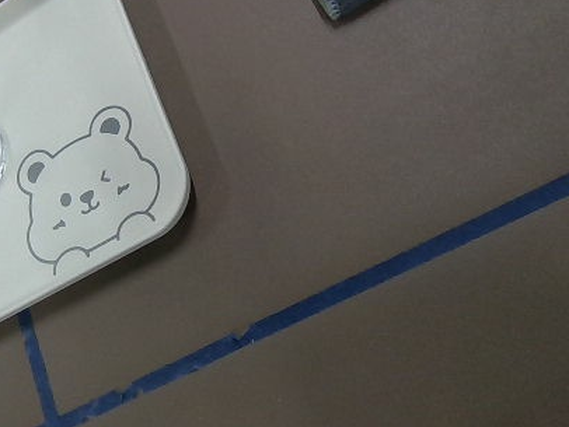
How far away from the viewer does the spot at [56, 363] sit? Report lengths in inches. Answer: 15.5
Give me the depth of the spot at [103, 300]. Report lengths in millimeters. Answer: 393
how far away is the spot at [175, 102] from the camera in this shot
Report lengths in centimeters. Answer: 40.9
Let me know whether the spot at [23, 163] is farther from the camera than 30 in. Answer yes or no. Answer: No
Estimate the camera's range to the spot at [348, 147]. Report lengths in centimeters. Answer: 36.7
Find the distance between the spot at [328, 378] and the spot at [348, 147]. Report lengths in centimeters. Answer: 12.6
